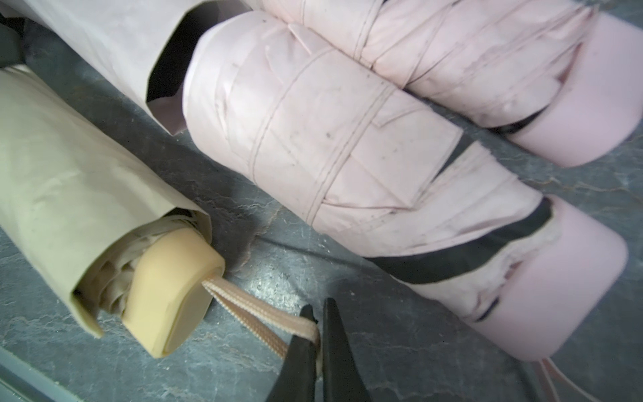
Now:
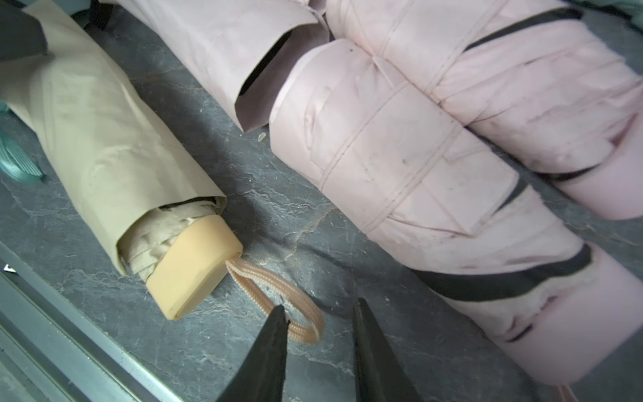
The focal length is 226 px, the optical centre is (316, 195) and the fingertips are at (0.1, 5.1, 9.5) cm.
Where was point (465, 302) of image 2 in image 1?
[423, 285]
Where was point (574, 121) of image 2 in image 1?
[513, 61]
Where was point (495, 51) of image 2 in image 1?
out of view
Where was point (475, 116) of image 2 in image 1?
[409, 74]
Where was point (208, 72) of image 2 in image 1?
[114, 71]
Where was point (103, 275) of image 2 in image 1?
[47, 319]
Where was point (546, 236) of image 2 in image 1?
[498, 194]
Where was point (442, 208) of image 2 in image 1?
[377, 182]
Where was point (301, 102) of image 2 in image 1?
[210, 86]
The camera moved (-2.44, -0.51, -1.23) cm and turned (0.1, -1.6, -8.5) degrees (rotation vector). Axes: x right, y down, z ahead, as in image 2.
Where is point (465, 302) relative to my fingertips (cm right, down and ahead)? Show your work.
Same point in image 1: (423, 285)
Lens distortion: small
Without the rotation = (423, 285) rotated by (-0.1, 1.6, 8.5) degrees = (416, 302)
Parallax in x = 416 - 465 = -49 px
Pixels from centre = 416 - 316 = 100 px
Depth = (focal length * move right - pixels from centre * move ahead) / parallax = (226 * (-2.44) - 100 * (-1.23)) / (-49) = (-551.44 - (-123)) / (-49) = -428.44 / (-49) = 8.7 cm
Right of the camera ≈ 5.8 cm
Down from the camera ≈ 3.9 cm
From the fingertips = (right, down, depth) - fingertips = (5.8, 3.9, 8.7) - (0.1, 5.1, 9.5) = (5.7, -1.2, -0.8) cm
Would closing now pinch that exact spot? no
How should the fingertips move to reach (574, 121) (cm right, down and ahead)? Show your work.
Same point in image 1: (513, 61)
Lens distortion: small, but non-square pixels can throw off triangulation
Depth by eye ≈ 8.7 cm
Right of the camera = (x - centre x) * depth / focal length = (574 - 316) * 8.7 / 226 = 9.9 cm
Down from the camera = (y - centre y) * depth / focal length = (121 - 195) * 8.7 / 226 = -2.8 cm
From the fingertips = (right, down, depth) - fingertips = (9.9, -2.8, 8.7) - (0.1, 5.1, 9.5) = (9.8, -7.9, -0.8) cm
Would closing now pinch that exact spot? no
